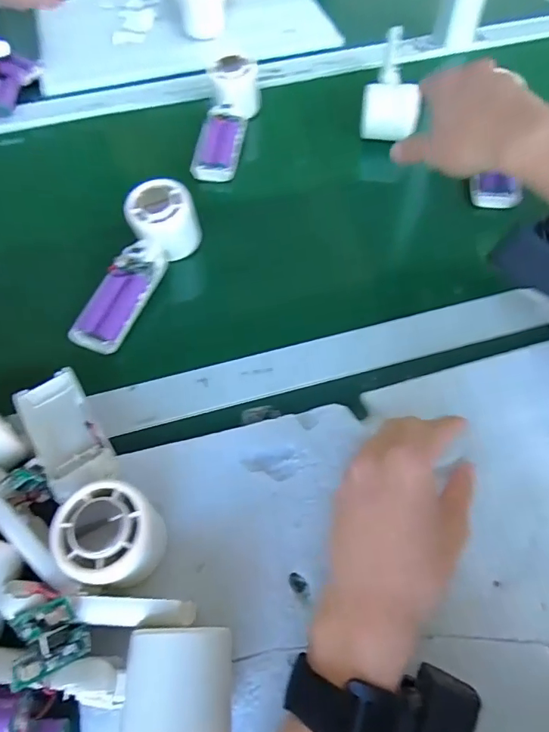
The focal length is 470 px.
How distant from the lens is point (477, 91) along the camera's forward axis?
307mm

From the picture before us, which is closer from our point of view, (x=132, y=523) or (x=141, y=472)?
(x=132, y=523)

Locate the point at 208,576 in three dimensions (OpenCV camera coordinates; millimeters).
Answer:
(-43, 135, 303)

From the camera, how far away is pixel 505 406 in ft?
1.173

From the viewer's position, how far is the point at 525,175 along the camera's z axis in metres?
0.290

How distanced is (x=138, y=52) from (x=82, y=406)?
56.1cm

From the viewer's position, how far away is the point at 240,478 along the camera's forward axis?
336 millimetres

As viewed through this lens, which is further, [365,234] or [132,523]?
[365,234]

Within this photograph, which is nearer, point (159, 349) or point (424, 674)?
point (424, 674)

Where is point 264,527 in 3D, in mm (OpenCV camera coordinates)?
(-7, 110, 322)

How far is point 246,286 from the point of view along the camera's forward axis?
67.2 cm

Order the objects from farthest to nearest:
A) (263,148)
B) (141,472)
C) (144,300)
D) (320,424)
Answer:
(263,148) → (144,300) → (320,424) → (141,472)

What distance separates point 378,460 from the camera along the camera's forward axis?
0.864ft

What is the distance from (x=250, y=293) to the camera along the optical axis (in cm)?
67.4

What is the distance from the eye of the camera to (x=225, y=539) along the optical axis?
0.316 metres

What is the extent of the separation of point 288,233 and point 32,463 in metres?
0.478

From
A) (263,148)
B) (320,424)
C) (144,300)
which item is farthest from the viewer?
(263,148)

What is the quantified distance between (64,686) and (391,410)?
10.45 inches

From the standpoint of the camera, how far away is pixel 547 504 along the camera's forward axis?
32.4cm

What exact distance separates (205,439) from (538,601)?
0.241 metres

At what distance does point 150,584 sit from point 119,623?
3.4 cm

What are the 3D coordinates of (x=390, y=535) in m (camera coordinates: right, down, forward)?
(0.060, 0.088, 0.244)

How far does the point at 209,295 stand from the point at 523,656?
0.519m
